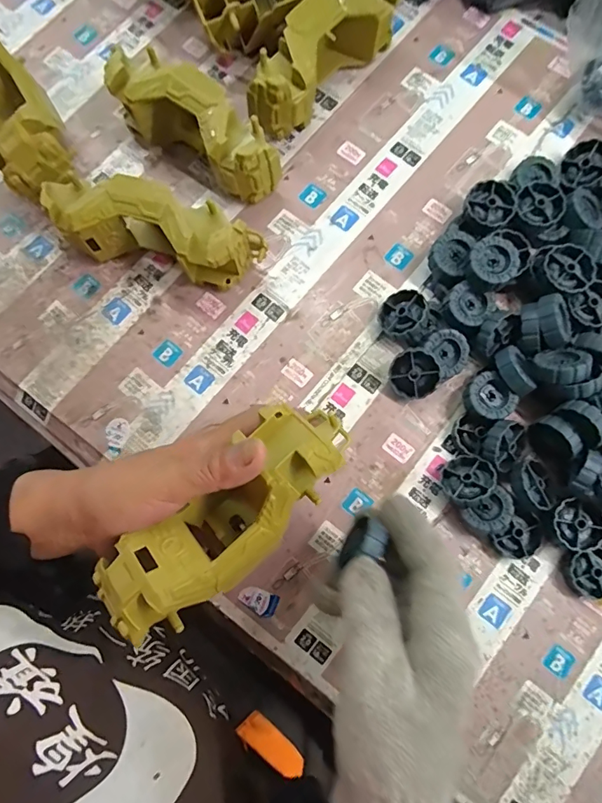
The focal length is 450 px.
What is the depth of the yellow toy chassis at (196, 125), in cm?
38.4
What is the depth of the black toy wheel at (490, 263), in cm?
35.0
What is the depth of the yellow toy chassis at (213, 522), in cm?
27.1
